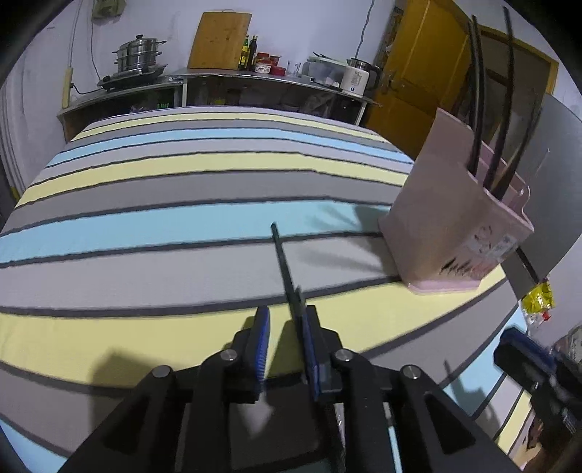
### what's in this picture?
A dark gripper reaches over a striped tablecloth with thin dark sticks lying on it, next to a pinkish container holding more sticks, with a kitchen counter behind.

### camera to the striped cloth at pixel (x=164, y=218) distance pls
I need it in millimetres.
166 millimeters

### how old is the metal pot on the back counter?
Can't tell from the photo

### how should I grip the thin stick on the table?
Pinch gently across its narrow width

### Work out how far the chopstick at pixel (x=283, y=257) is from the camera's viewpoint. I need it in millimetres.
168 millimeters

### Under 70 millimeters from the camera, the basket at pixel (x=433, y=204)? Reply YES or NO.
NO

